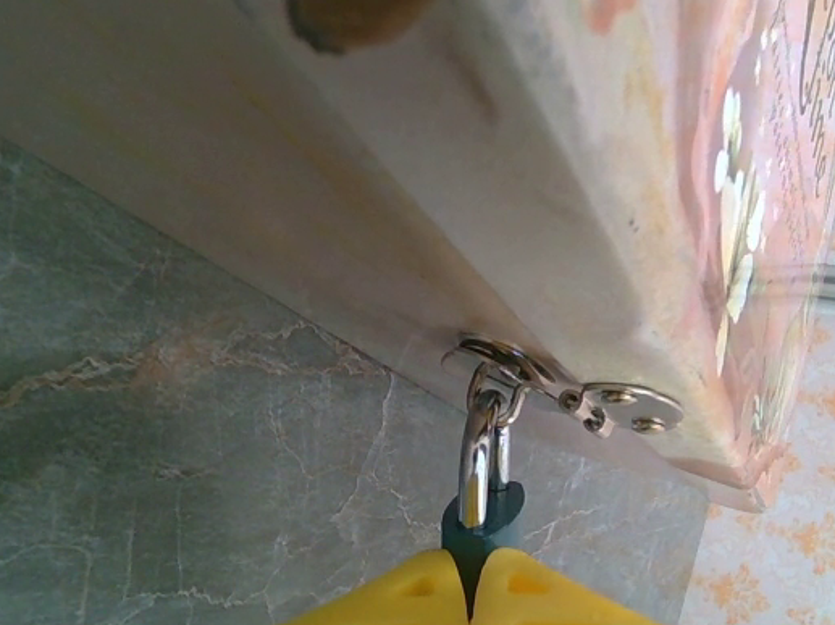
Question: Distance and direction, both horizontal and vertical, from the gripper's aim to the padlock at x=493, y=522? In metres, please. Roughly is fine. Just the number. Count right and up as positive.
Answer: 0.00, 0.01

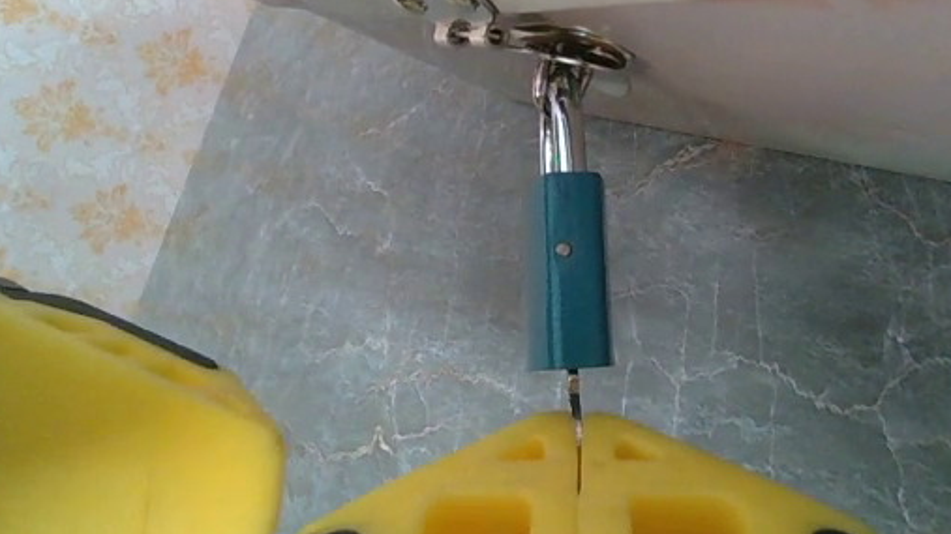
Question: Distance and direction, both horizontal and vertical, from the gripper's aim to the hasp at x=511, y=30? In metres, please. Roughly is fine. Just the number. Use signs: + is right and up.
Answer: -0.01, 0.05

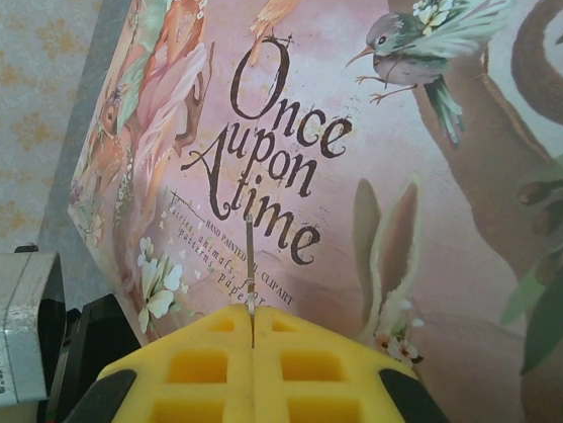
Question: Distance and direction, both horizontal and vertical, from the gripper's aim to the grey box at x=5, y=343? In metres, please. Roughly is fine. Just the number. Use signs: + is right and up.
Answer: -0.08, -0.03

